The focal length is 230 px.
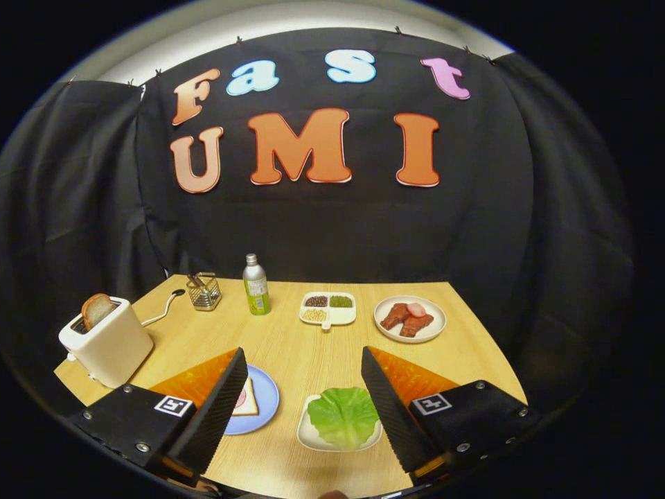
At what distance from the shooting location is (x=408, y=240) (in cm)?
79.3

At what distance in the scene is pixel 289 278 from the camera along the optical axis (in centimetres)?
90.9

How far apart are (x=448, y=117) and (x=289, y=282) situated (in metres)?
0.94

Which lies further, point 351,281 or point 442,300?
point 351,281

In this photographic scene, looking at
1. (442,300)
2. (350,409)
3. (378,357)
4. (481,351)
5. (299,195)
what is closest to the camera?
(378,357)

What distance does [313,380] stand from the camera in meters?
0.38

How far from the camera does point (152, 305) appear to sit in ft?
1.94

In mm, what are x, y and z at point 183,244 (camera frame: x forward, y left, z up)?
(973, 750, 34)

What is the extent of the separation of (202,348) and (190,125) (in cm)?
102.2

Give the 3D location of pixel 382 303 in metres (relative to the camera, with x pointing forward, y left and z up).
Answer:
(0.617, -0.145, -0.174)

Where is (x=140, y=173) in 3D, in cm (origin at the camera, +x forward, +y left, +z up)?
(83.4, 101.7, 49.8)

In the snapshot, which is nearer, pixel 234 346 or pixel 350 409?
pixel 350 409

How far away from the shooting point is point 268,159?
0.75 meters

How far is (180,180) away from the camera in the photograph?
83.6 centimetres

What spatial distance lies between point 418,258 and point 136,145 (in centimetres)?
153.3

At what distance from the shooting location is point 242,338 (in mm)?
494

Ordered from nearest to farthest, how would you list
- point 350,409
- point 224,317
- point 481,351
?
point 350,409 < point 481,351 < point 224,317

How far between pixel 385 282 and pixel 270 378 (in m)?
0.62

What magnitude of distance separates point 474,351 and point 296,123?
37.64 inches

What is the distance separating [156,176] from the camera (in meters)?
0.83

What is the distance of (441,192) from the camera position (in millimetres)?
713

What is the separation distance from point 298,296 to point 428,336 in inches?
16.74

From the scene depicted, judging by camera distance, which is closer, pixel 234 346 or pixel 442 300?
pixel 234 346
